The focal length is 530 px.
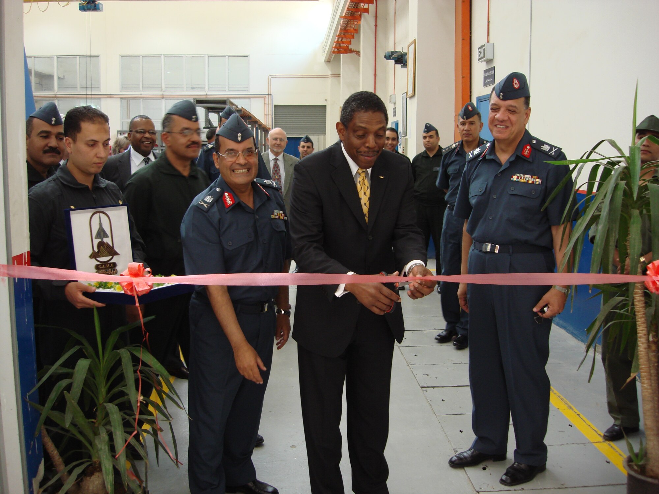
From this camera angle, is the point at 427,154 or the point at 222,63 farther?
the point at 222,63

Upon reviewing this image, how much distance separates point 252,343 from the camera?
210 cm

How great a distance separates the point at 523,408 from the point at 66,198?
2107 mm

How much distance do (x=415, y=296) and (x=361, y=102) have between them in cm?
68

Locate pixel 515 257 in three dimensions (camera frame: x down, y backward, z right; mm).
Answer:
(44, -2324, 810)

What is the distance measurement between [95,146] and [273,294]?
93cm

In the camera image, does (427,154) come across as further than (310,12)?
No

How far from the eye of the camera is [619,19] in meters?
3.51

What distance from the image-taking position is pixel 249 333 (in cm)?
208

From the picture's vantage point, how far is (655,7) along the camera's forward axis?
3.13 meters

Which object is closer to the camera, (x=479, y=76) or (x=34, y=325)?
(x=34, y=325)

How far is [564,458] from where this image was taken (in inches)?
99.9

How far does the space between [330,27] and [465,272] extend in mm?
11651

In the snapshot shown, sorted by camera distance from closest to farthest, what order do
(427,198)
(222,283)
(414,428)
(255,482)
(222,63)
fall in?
(222,283) < (255,482) < (414,428) < (427,198) < (222,63)

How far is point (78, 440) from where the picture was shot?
201 centimetres

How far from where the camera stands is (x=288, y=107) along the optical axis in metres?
16.0

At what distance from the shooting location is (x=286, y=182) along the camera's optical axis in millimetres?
5426

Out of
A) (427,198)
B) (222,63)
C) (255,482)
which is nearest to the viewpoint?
(255,482)

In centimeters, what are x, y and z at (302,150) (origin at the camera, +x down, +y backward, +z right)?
(-142, -787, -40)

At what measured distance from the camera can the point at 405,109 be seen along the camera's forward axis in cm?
841

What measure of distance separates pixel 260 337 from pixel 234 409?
34cm

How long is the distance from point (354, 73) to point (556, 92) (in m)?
10.1

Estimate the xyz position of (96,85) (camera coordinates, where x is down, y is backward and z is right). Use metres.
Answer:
(-4.67, -15.46, -6.75)
